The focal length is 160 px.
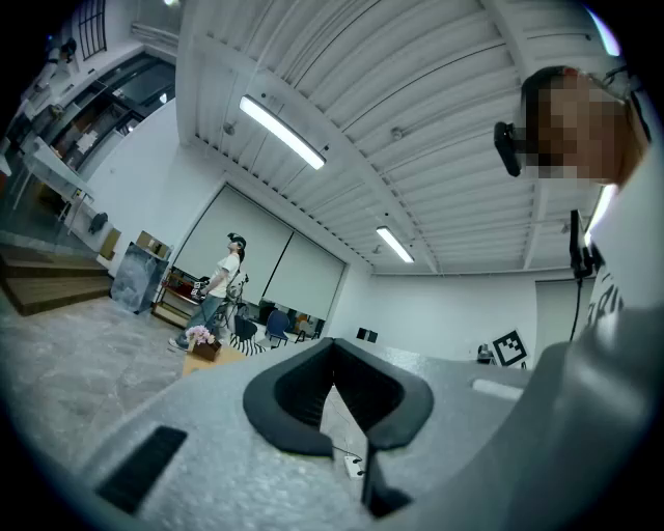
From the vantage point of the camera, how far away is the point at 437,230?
2.467 m

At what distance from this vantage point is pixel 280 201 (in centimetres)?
317.0

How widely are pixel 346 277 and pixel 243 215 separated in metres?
2.990

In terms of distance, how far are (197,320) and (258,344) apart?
109.4 cm

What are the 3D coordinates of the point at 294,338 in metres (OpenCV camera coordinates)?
(-0.878, 1.740, 3.214)

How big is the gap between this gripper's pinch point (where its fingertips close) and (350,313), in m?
4.460

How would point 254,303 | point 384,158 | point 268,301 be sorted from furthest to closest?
point 268,301, point 254,303, point 384,158

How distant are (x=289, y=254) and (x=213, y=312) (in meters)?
2.121

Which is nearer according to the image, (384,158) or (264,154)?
(384,158)

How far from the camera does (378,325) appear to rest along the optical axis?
4082 millimetres

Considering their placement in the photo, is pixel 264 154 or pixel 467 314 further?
pixel 467 314

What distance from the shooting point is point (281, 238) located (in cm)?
343.7

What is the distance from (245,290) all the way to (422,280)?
4.279 metres

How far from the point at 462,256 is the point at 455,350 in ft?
6.502

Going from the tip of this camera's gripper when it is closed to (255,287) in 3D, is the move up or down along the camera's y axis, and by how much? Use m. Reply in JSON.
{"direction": "down", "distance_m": 0.502}

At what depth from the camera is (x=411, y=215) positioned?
2.408m

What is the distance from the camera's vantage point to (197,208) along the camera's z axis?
7.201 ft

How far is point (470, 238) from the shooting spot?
7.320 feet

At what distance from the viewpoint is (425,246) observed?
9.521ft

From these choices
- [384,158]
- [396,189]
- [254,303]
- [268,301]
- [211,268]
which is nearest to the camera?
[384,158]

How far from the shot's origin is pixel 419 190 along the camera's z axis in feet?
6.306

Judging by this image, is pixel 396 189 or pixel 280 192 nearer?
pixel 396 189

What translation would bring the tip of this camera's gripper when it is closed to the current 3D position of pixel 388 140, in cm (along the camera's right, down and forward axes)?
(62.4, -144.0, 136.3)

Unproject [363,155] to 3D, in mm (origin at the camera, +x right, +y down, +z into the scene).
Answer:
(390, -1370, 1767)

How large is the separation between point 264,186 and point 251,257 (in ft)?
4.987

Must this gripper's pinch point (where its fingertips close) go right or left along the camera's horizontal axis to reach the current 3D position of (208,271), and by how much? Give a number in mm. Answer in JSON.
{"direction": "left", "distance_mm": 2337}

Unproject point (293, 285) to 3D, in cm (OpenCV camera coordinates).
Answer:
(-93.9, 57.8, 353.2)
